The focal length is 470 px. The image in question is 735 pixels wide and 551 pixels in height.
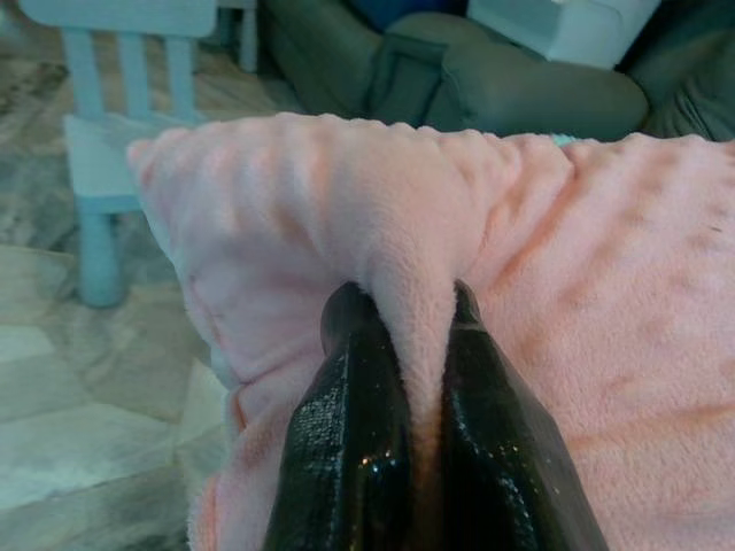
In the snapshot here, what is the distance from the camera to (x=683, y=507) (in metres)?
0.075

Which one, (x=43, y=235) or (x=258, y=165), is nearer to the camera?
(x=258, y=165)

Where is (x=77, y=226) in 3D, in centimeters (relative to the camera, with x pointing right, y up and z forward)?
(-70.8, 12.2, 111.7)

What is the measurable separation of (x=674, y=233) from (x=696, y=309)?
0.027 metres

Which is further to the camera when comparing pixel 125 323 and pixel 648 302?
pixel 125 323

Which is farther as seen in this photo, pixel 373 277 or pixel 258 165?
pixel 258 165

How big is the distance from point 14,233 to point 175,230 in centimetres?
120.1

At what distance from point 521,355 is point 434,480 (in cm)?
4.3

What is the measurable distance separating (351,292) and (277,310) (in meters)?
0.046

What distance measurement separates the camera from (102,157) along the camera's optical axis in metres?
0.886

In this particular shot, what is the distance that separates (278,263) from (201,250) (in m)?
0.025

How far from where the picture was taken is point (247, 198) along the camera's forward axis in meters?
0.120

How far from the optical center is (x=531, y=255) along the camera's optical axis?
4.53 inches

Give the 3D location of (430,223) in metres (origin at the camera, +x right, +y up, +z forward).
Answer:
(0.010, 0.009, 0.081)

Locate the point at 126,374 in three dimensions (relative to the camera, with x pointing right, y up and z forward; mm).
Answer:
(-475, -189, 902)

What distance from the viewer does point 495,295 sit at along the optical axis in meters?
0.109

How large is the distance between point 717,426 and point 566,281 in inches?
1.58

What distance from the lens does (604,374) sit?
0.305 ft

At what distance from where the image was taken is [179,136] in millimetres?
146

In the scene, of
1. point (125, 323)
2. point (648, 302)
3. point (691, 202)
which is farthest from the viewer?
point (125, 323)

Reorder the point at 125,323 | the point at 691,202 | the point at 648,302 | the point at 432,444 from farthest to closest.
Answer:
1. the point at 125,323
2. the point at 691,202
3. the point at 648,302
4. the point at 432,444

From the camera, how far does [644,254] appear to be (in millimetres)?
117

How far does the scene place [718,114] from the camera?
1035 millimetres
